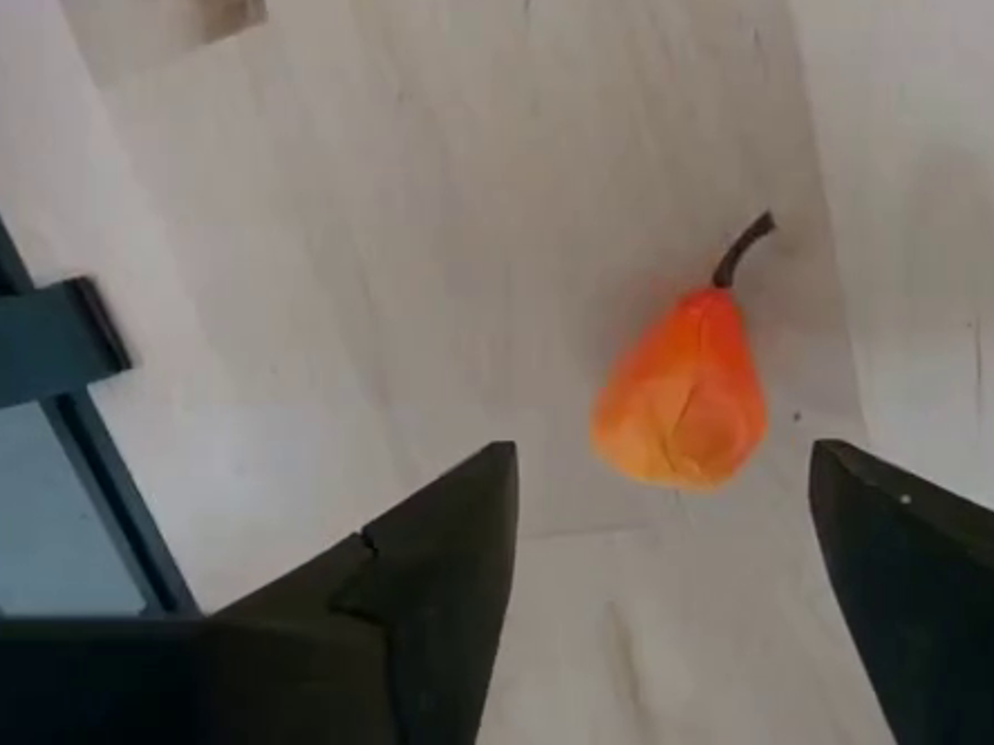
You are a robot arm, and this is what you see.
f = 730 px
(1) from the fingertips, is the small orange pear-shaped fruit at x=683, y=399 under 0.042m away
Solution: yep
